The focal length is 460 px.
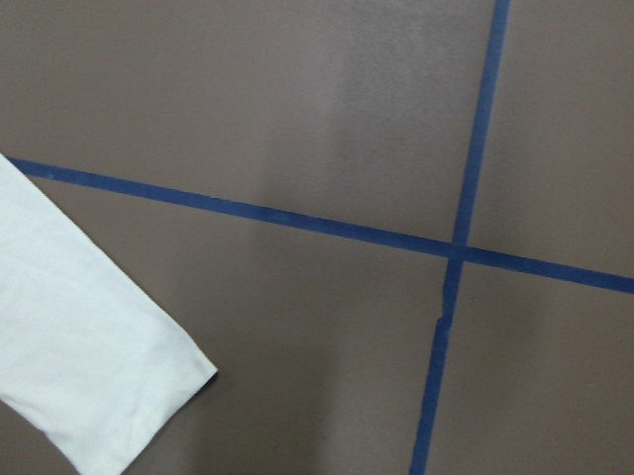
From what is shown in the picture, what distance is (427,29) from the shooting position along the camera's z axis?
1.039ft

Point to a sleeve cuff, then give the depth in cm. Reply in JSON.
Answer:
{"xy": [89, 385], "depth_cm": 31.3}

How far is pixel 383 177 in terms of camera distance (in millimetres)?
312

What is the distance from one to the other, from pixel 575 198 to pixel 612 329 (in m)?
0.088

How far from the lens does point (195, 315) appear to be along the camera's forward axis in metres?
0.315

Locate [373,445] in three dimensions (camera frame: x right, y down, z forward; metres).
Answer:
(0.037, 0.138, 0.301)

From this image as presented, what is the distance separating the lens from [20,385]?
316 mm

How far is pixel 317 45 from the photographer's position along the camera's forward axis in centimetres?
32.1

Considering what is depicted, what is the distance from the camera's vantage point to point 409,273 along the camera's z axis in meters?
0.307

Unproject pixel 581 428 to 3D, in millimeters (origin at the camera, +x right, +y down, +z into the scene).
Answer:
(170, 125, 294)

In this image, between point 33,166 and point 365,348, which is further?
point 33,166

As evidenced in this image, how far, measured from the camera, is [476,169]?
30.9 cm

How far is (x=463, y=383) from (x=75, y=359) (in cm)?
26.3

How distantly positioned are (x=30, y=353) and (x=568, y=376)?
0.363 m

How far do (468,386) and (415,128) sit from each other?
17.6 centimetres

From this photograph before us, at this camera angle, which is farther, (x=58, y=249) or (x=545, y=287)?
(x=58, y=249)

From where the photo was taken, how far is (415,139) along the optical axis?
31.3 cm
